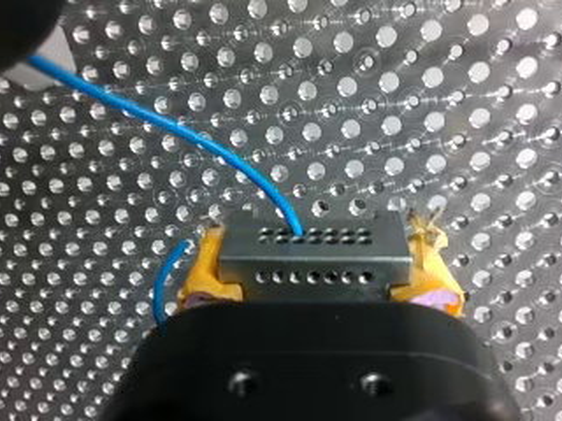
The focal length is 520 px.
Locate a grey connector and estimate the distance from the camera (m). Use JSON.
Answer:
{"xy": [315, 253], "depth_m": 0.119}

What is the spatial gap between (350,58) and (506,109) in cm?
7.5

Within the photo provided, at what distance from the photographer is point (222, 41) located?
263 mm

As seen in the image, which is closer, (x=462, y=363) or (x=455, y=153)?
(x=462, y=363)

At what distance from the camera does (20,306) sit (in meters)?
0.361

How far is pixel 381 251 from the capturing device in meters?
0.117

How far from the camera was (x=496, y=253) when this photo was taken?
0.829 ft

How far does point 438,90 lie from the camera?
0.784 feet

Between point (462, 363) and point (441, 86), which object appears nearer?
point (462, 363)

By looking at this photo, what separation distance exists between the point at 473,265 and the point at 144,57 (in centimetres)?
19.9

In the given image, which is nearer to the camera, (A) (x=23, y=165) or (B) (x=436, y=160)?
(B) (x=436, y=160)

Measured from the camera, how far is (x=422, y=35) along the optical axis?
234mm

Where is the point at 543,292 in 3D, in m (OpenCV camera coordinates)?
(0.129, 0.040, 0.251)

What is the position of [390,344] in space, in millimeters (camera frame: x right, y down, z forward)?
(17, 20, 78)

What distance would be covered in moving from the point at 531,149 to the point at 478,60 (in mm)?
47

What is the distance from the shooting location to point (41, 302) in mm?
354

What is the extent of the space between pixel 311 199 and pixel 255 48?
0.262 feet

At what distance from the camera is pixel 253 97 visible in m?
0.267

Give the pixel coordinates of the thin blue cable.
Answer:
[180, 132]
